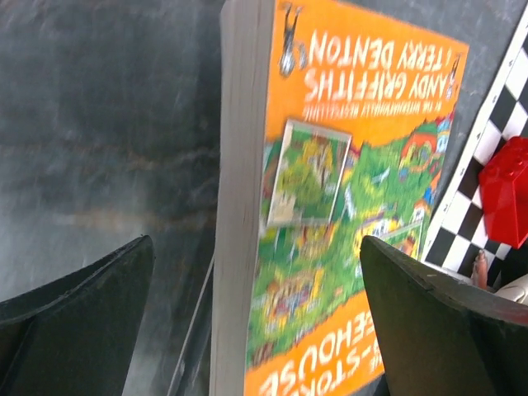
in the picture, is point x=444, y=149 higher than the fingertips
yes

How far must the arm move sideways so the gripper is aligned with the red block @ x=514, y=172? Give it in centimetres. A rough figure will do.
right by 24

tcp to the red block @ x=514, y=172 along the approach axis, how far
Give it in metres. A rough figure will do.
0.15

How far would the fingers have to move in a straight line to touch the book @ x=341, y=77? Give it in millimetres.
74

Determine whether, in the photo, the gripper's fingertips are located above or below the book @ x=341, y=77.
below

